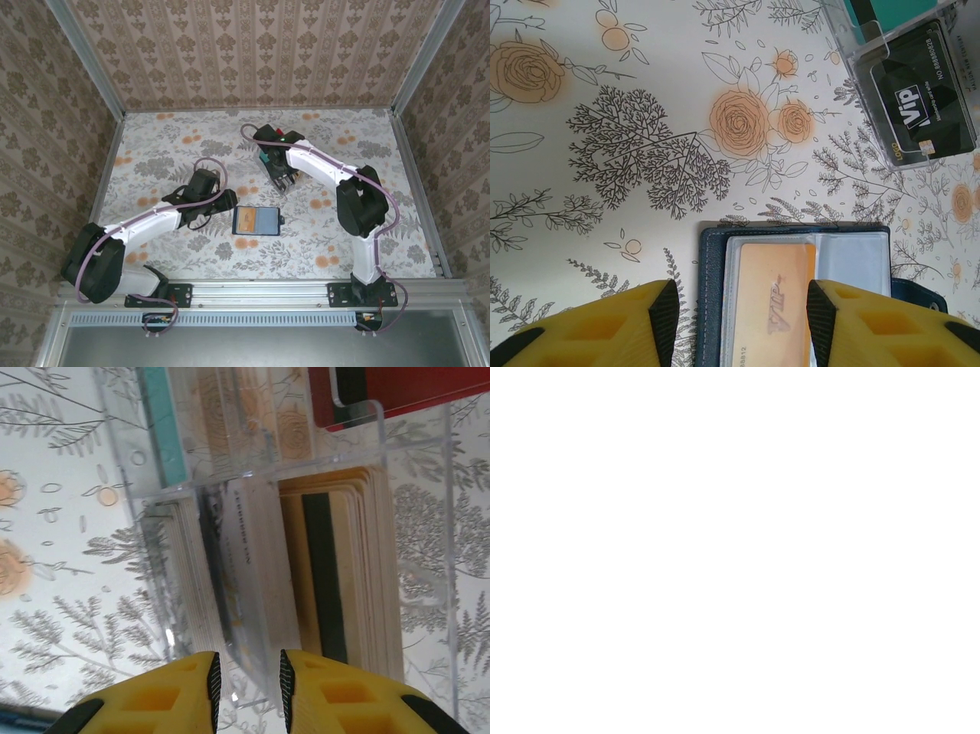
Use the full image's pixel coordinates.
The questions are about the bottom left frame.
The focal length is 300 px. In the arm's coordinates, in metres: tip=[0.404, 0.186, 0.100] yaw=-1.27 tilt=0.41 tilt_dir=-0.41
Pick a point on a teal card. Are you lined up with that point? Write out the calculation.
Teal card: at (159, 420)
Where the gripper would land: (209, 594)
Gap right in the image ≈ -0.023 m
Gap up in the image ≈ 0.095 m
Image right, in the arm's axes = (cos(yaw), sin(yaw)) = (cos(-1.27), sin(-1.27)) = (0.296, -0.955)
Image up, in the arm's axes = (-sin(yaw), cos(yaw)) = (0.955, 0.296)
Move = gap right × image right + gap up × image up = -0.023 × (0.296, -0.955) + 0.095 × (0.955, 0.296) = (0.084, 0.050) m
New position = tip + move = (0.404, 0.186) + (0.084, 0.050) = (0.488, 0.236) m
Length of the move = √(0.084² + 0.050²) = 0.098 m
Lined up (within 0.02 m)? 0.098 ≥ 0.02, so no
